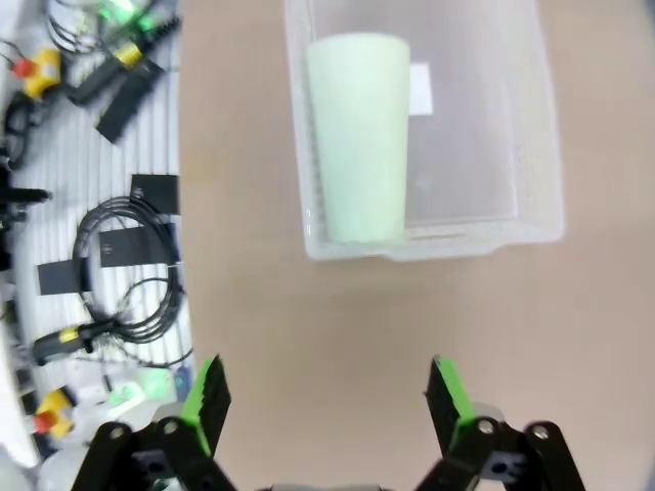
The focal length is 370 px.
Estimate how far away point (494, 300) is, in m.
0.341
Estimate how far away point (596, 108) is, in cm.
31.1
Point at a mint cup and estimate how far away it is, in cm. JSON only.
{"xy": [358, 71], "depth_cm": 24.3}
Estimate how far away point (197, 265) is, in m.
0.375
